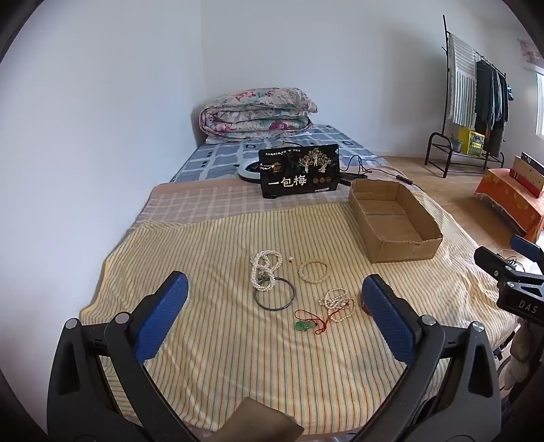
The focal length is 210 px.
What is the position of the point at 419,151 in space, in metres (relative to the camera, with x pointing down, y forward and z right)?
(-0.712, 1.855, 1.643)

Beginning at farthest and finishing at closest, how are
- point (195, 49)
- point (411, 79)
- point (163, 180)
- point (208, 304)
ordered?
1. point (411, 79)
2. point (195, 49)
3. point (163, 180)
4. point (208, 304)

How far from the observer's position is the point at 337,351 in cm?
24.3

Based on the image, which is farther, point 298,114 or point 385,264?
point 298,114

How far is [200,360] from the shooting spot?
236 mm

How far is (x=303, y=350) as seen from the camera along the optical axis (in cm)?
25.0

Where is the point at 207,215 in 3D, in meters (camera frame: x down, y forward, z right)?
(0.001, 0.545, -0.176)

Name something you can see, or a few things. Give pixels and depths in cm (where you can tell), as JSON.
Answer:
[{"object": "small pearl strand", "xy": [335, 303]}, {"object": "empty cardboard box", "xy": [391, 221], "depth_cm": 47.1}, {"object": "red cord", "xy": [324, 324]}, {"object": "clothes rack", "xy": [475, 102]}, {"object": "white pearl necklace", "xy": [265, 269]}, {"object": "folded floral quilt", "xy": [255, 112], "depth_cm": 117.5}]

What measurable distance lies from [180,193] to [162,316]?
0.643 metres

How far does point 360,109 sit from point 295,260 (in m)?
1.782

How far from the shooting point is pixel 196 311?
30.9cm

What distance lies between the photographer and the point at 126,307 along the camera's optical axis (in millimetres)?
295

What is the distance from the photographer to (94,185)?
1.165 ft

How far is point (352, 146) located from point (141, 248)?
1.134 metres

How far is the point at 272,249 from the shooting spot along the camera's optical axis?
0.430 metres

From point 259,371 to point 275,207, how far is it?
0.407 meters

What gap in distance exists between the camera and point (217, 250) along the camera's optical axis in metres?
0.431
